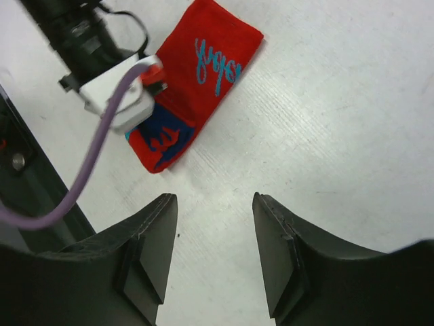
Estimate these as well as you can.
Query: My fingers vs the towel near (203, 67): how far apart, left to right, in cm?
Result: left by 1.3 centimetres
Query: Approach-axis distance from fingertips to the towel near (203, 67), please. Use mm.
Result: 246 millimetres
